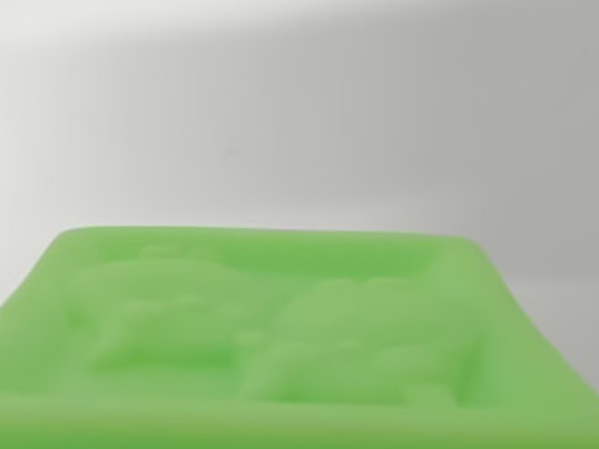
**Question:** Range to pixel <338, 205>?
A) 0.058 metres B) 0.133 metres C) 0.088 metres D) 0.202 metres
**Answer:** D)

**Question:** Is pixel <159, 85> less than 0.4 metres out from the lens?
A) No B) Yes
**Answer:** B)

**Question:** Can you tell how far pixel <93, 134> is from the camera?
A) 0.198 metres B) 0.121 metres
**Answer:** A)

